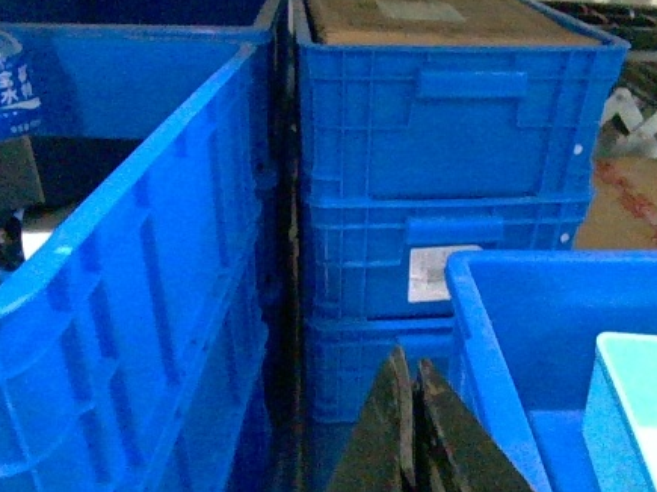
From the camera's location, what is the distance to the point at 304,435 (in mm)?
795

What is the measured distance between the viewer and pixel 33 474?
0.811ft

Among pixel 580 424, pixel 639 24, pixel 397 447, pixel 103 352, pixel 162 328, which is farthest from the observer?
pixel 639 24

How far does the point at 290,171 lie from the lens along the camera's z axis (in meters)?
0.747

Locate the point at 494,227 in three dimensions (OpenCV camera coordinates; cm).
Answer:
(17.8, -2.0, 64.7)

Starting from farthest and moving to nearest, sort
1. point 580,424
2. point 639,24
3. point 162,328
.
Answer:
point 639,24
point 580,424
point 162,328

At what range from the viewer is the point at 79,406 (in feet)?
0.893

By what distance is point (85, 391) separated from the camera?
274mm

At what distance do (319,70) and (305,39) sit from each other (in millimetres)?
34

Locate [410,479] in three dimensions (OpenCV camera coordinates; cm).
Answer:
(1.1, 3.2, 8.3)

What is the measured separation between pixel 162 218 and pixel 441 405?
29.7 centimetres

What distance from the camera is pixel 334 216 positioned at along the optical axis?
25.16 inches

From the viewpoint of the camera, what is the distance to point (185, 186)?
39.8 cm

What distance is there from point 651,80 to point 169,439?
115.1cm

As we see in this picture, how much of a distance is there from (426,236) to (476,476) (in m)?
0.582

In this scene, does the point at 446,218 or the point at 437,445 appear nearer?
the point at 437,445

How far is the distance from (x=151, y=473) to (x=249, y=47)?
0.368 meters

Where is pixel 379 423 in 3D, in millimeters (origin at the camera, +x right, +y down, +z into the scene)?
(7, 24, 80)

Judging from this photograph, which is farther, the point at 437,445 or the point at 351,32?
the point at 351,32

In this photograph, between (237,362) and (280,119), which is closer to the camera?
(237,362)

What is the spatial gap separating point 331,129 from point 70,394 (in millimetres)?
398

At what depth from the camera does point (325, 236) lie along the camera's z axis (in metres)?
0.652

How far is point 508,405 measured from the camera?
1.158 ft
